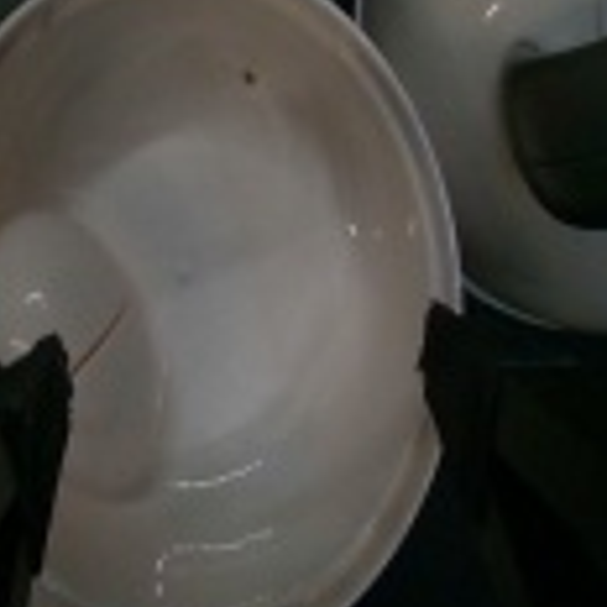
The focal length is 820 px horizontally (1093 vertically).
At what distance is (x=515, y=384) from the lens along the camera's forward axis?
11.8 centimetres

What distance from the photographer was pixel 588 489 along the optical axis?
10.0 cm

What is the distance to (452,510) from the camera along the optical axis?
0.796ft

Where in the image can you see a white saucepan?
(175, 253)

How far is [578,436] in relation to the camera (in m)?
0.10

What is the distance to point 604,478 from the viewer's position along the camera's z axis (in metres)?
0.10
